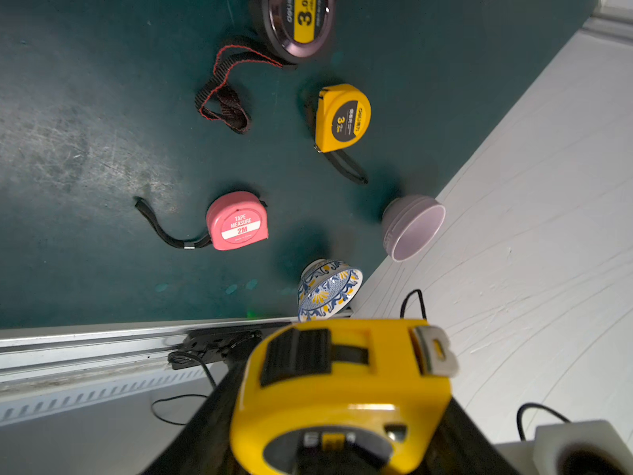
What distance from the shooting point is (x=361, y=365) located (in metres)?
0.061

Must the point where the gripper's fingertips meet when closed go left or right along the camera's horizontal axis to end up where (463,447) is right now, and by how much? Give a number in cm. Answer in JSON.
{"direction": "right", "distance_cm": 2.5}

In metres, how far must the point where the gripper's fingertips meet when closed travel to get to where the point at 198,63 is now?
0.208

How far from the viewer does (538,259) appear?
0.440 m

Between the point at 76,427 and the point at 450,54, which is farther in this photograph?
the point at 76,427

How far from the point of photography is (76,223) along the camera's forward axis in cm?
21.8

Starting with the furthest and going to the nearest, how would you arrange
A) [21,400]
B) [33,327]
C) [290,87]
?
[21,400], [33,327], [290,87]

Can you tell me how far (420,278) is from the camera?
55.8 cm

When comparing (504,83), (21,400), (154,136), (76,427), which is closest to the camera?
(154,136)

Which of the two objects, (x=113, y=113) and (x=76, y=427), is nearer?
(x=113, y=113)

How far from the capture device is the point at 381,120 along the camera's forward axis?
1.019 feet

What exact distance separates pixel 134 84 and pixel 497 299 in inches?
22.58

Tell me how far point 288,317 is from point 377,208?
242 mm

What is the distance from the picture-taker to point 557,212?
0.432m

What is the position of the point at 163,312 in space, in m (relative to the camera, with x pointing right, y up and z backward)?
(-0.177, -0.082, -0.324)

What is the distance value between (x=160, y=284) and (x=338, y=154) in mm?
237

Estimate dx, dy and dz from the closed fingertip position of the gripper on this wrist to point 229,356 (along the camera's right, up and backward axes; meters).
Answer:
(-0.138, -0.124, -0.328)

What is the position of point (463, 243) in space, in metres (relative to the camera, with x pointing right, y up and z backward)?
(0.296, -0.011, -0.516)

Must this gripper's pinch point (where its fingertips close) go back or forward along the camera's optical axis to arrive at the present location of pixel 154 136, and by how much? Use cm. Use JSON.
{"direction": "forward", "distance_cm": 11.0}

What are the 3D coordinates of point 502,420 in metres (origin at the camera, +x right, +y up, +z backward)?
(0.320, -0.293, -0.443)

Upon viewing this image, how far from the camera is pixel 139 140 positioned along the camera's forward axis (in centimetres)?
20.3

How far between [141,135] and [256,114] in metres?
0.088

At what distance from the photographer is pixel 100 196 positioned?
0.213m

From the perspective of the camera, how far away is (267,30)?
6.60 inches

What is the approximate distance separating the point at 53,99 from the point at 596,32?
731 millimetres

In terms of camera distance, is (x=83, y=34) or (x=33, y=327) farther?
(x=33, y=327)

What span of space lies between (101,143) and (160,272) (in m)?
0.134
